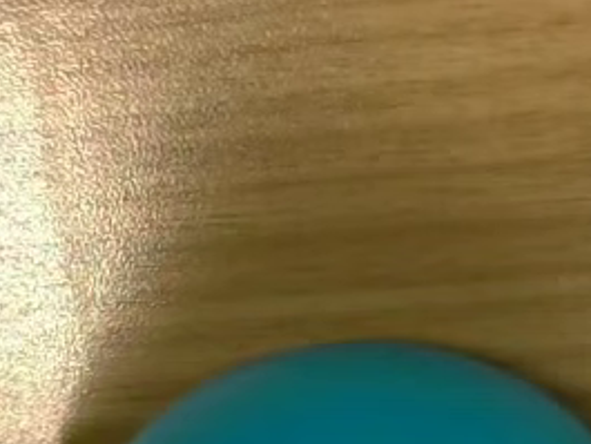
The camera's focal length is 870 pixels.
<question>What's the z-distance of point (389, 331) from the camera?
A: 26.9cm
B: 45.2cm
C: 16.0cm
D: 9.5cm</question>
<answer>D</answer>
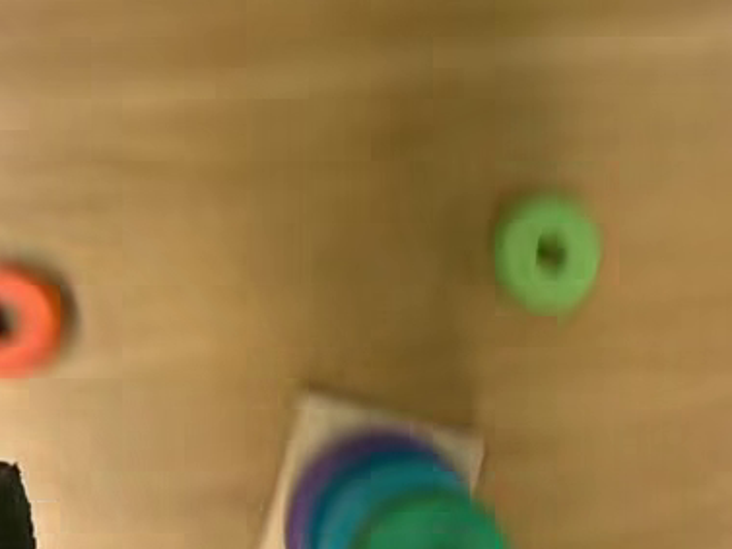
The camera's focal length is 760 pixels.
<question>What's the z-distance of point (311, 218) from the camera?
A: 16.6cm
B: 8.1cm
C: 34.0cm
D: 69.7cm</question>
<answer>C</answer>
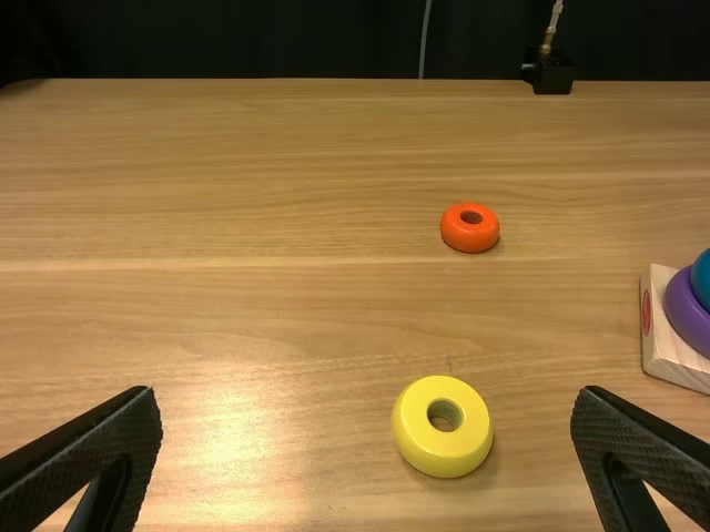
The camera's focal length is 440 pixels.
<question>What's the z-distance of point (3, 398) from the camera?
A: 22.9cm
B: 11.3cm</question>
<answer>A</answer>
